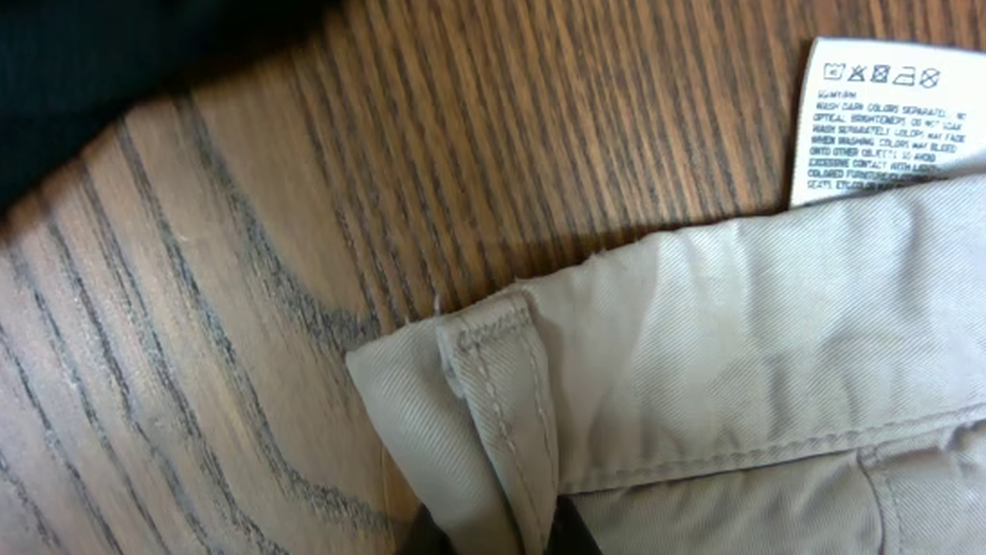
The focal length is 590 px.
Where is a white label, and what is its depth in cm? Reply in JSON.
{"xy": [902, 100], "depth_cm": 9.4}
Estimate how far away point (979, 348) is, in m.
0.102
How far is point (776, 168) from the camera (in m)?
0.095
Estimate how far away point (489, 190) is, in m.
0.093
